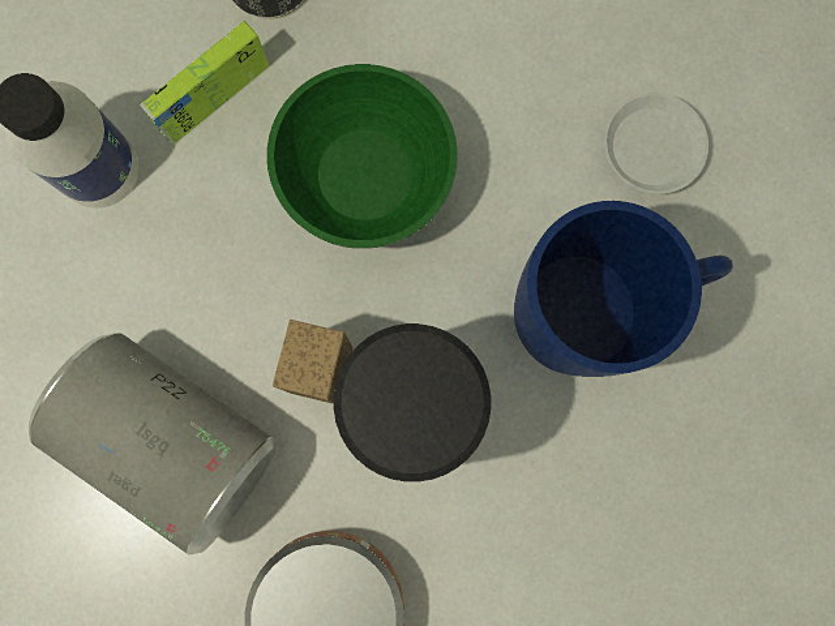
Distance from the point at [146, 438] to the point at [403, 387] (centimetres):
13.5
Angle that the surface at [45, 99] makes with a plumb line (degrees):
90
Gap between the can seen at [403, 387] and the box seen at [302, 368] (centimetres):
0.4
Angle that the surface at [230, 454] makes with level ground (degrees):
35
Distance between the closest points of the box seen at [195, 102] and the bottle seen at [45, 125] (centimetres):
1.9
